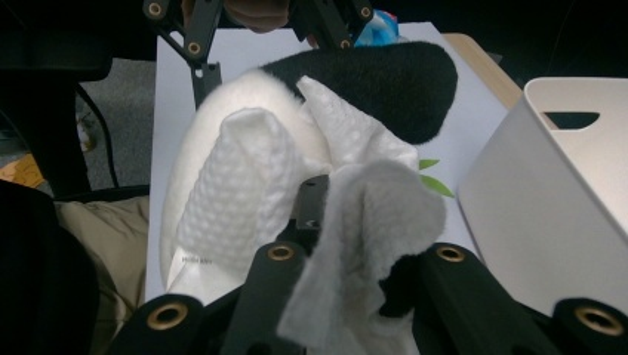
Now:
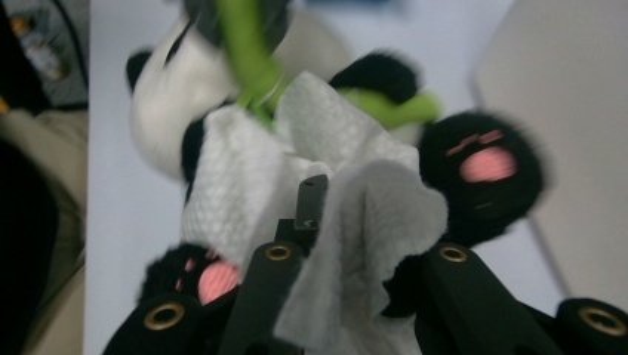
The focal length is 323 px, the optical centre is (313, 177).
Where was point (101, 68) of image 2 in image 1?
[160, 179]
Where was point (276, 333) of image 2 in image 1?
on the gripper
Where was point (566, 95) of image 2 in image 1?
[526, 226]
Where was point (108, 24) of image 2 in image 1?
[167, 141]
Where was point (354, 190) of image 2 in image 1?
moved
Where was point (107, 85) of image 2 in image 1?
[164, 193]
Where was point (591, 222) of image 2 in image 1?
hidden
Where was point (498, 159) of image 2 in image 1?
hidden
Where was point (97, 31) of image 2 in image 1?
[157, 147]
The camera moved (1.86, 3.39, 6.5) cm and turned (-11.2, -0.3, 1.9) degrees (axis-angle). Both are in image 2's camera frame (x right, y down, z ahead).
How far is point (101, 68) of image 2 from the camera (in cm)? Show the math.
Match in image 1: (160, 179)
Lens distortion: small
Corrected for the turn = (160, 179) rotated by (11.2, 0.3, -1.9) degrees = (159, 120)
Parallax in x = 159 - 101 = 58 px
Pixels from centre = 159 - 313 = -154 px
Depth = (focal length * move right - pixels from centre * move ahead) / parallax = (323 * 1.86 - (-154) * 6.5) / 58 = (600.78 - (-1001)) / 58 = 1601.78 / 58 = 27.6 cm
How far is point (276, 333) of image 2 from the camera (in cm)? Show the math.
Match in image 1: it moves with the camera, so can't triangulate
Estimated depth: about 5.0 cm
